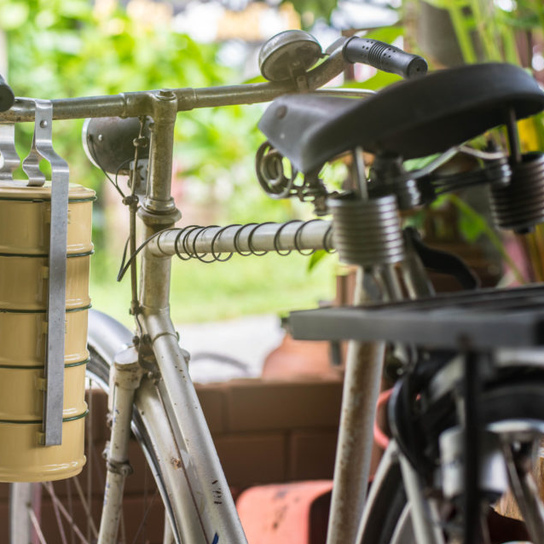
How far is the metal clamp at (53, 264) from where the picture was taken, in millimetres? about 1321 mm
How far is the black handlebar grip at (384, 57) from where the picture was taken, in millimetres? about 1249 mm
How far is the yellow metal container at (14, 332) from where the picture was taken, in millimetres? about 1334 mm
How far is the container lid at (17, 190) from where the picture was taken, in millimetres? about 1322 mm
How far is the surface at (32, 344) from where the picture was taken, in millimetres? about 1339 mm
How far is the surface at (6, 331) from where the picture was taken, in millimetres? about 1334 mm
